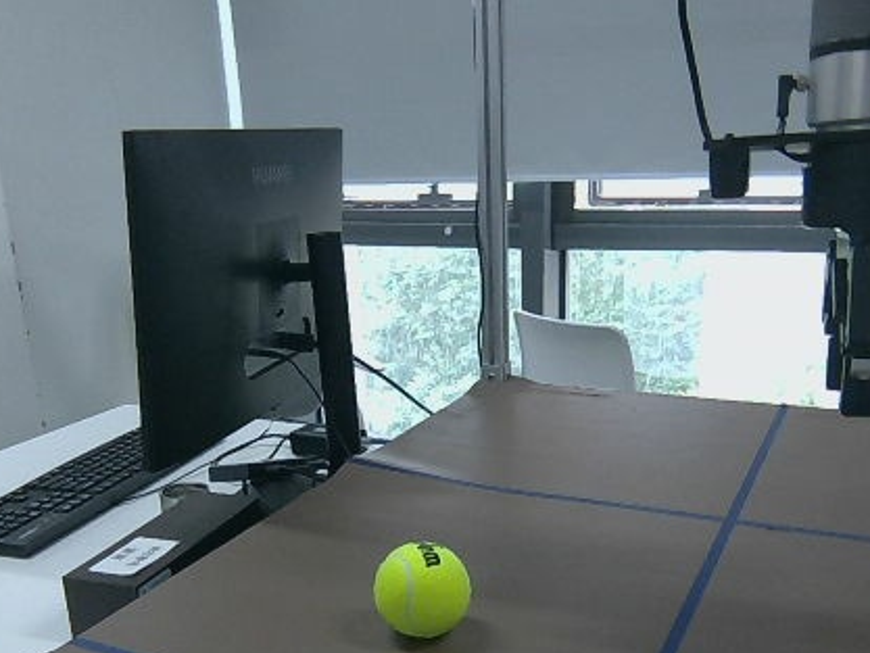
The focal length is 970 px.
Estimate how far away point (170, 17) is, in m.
2.483
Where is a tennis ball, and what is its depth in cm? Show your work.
Pixel: (424, 589)
Endpoints: (388, 554), (455, 622)
Size in pixels = sqrt((455 - 388)^2 + (622 - 554)^2) = 95 px
Actual size: about 6.7 cm
Distance from the camera = focal length * actual size / size in pixels = 970 * 6.7 / 95 = 68.4 cm
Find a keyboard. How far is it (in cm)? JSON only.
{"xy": [26, 520], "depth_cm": 114.7}
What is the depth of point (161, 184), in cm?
87.6
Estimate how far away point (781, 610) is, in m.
0.718
